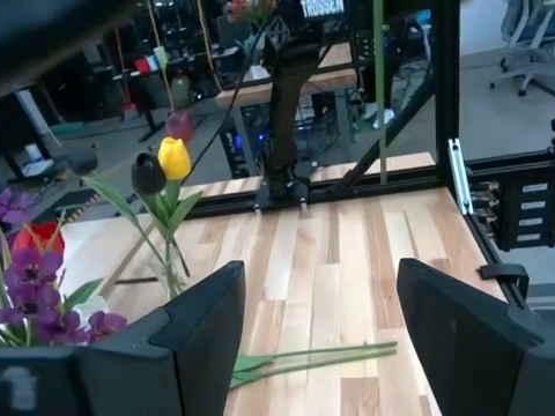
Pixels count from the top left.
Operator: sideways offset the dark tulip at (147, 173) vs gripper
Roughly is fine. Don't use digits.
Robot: left: fifteen centimetres
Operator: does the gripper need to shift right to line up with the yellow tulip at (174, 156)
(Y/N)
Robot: N
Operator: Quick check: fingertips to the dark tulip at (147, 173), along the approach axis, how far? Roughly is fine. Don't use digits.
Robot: twenty-seven centimetres
